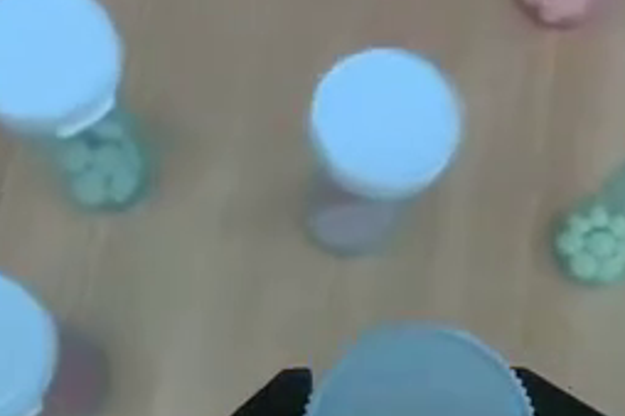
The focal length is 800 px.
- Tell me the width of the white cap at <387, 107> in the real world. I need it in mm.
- 26 millimetres.
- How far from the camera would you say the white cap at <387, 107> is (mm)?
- 139 millimetres.
